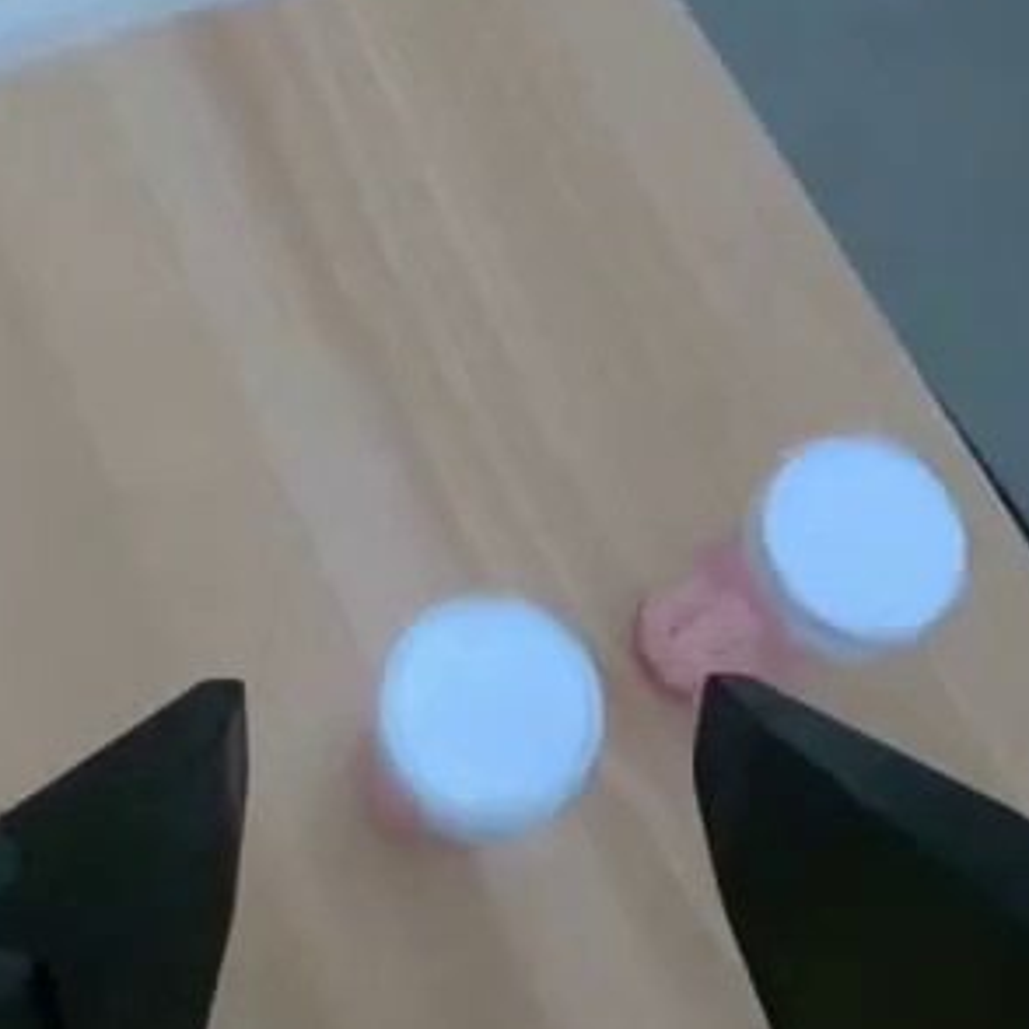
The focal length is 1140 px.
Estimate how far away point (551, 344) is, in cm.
21.5
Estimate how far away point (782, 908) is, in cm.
8.9
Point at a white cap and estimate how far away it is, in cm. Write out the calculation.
Position in the image: (491, 698)
Edges: (490, 596), (490, 838)
Size in pixels = 838 - 596 = 242 px
Actual size: about 2.8 cm
Depth = focal length * actual size / size in pixels = 1140 * 2.8 / 242 = 13.2 cm
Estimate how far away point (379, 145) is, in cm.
22.6
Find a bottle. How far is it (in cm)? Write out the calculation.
Position in the image: (834, 579)
Edges: (743, 526), (872, 655)
Size in pixels = sqrt((872 - 743)^2 + (655 - 526)^2) = 182 px
Actual size: about 2.2 cm
Depth = focal length * actual size / size in pixels = 1140 * 2.2 / 182 = 13.8 cm
